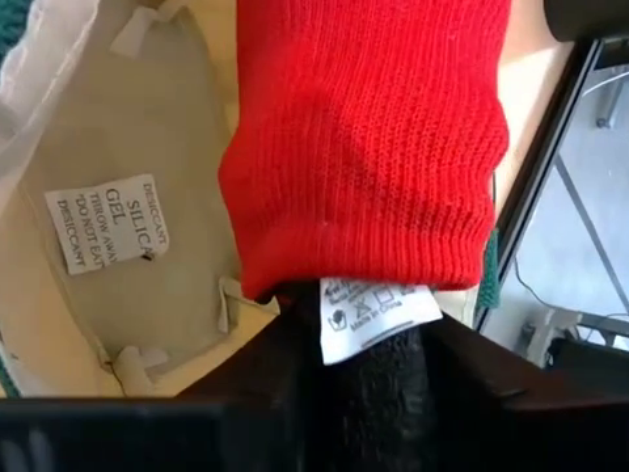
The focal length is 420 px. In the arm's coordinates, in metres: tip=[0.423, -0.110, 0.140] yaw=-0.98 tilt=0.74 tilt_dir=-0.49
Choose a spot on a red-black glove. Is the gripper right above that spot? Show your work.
Red-black glove: pixel (366, 131)
Spot straight below the gripper: (172, 268)
Offset right in the image ≈ -0.018 m (measured in the arm's xy plane; from this camera angle, the point appears right of the landing spot)
Offset up in the image ≈ 0.039 m
Image right, in the arm's axes = (cos(yaw), sin(yaw)) = (cos(-0.98), sin(-0.98)) = (0.557, -0.830)
Image up, in the arm's axes = (-sin(yaw), cos(yaw)) = (0.830, 0.557)
Move = offset right * image right + offset up * image up = -0.018 * (0.557, -0.830) + 0.039 * (0.830, 0.557) = (0.022, 0.037) m
Target = tip + move = (0.423, -0.110) + (0.022, 0.037) = (0.445, -0.073) m
Length of the move = sqrt(0.022^2 + 0.037^2) = 0.043 m
Lined up (within 0.02 m)? 0.043 >= 0.02, so no
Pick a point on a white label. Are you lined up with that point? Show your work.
White label: pixel (378, 315)
Spot straight below the gripper: (172, 268)
Offset right in the image ≈ -0.019 m (measured in the arm's xy plane; from this camera angle, the point appears right of the landing spot)
Offset up in the image ≈ 0.006 m (measured in the arm's xy plane; from this camera angle, the point appears below the landing spot)
Image right, in the arm's axes = (cos(yaw), sin(yaw)) = (cos(-0.98), sin(-0.98)) = (0.557, -0.830)
Image up, in the arm's axes = (-sin(yaw), cos(yaw)) = (0.830, 0.557)
Move = offset right * image right + offset up * image up = -0.019 * (0.557, -0.830) + 0.006 * (0.830, 0.557) = (-0.006, 0.019) m
Target = tip + move = (0.423, -0.110) + (-0.006, 0.019) = (0.417, -0.091) m
Length of the move = sqrt((-0.006)^2 + 0.019^2) = 0.01992 m
Lined up (within 0.02 m)? 0.01992 < 0.02, so yes
